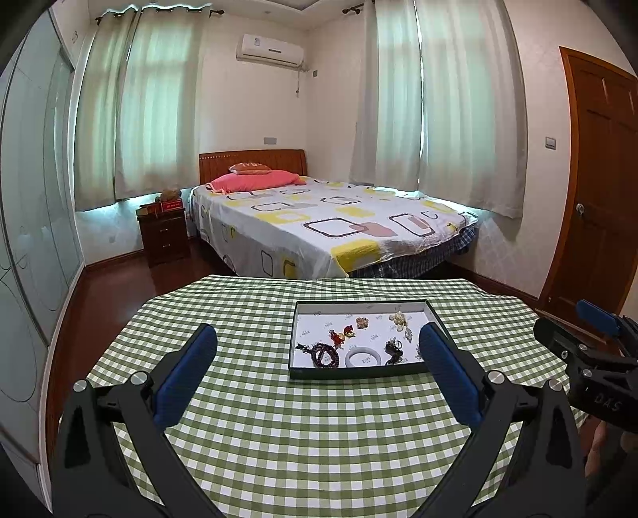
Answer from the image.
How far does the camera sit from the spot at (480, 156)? Approximately 1.39 meters
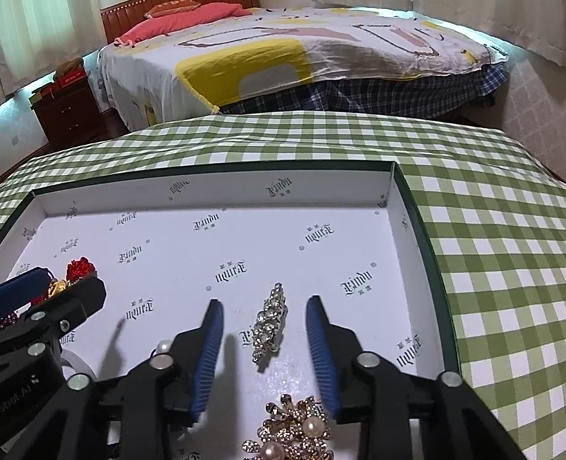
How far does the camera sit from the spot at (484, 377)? Approximately 0.11 meters
